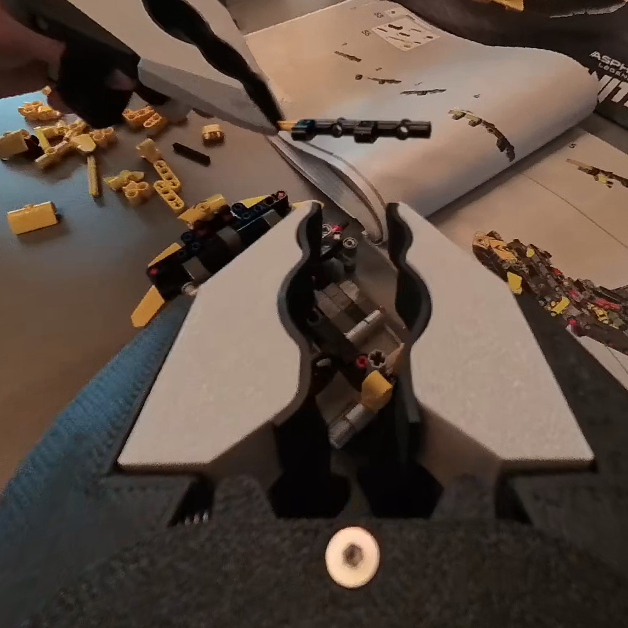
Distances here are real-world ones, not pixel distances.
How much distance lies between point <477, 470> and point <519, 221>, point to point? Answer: about 8.9 in
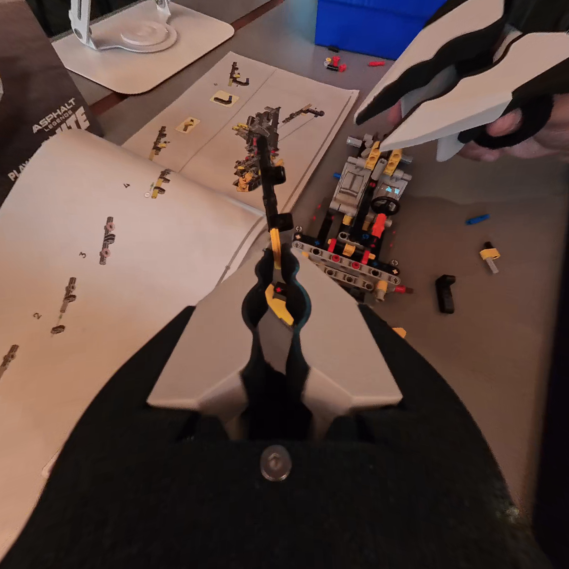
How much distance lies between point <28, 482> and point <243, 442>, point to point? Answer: about 7.4 in
